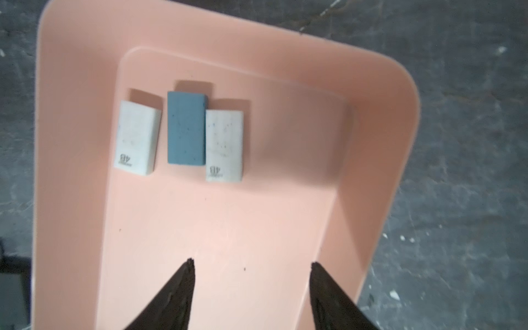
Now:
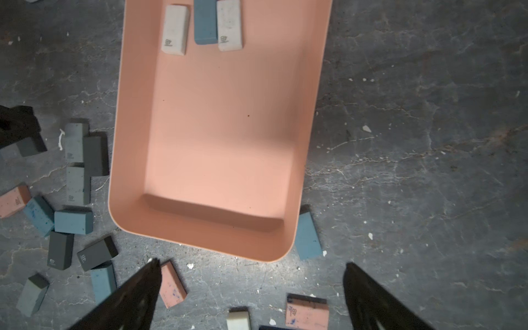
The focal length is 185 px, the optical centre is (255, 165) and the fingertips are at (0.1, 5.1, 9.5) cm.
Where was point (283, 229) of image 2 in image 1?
out of view
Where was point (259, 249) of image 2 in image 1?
out of view
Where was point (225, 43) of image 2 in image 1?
[217, 177]
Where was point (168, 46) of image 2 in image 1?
[126, 164]
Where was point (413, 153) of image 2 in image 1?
[443, 327]
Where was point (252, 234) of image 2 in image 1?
out of view
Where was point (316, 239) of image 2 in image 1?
out of view
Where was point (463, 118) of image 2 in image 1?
[507, 296]
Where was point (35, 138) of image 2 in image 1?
out of view
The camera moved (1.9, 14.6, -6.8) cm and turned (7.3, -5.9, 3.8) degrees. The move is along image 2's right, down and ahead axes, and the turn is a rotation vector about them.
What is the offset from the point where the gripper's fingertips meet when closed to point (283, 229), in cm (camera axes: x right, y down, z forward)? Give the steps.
Match in image 1: out of view, so can't triangulate
Depth by eye ≈ 20.3 cm
Right of the camera ≈ 3.2 cm
Down from the camera ≈ 6.5 cm
From the fingertips = (right, down, depth) - fingertips = (3.2, 6.5, 20.3) - (0.1, 5.1, 9.5) = (3.1, 1.4, 10.8) cm
Between the fingers? no
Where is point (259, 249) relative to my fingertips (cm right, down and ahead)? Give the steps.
Match in image 1: out of view, so can't triangulate
Depth by eye ≈ 18.6 cm
Right of the camera ≈ 0.5 cm
Down from the camera ≈ 7.9 cm
From the fingertips = (right, down, depth) - fingertips = (0.5, 7.9, 18.6) - (0.1, 5.1, 9.5) = (0.4, 2.8, 9.1) cm
Between the fingers? no
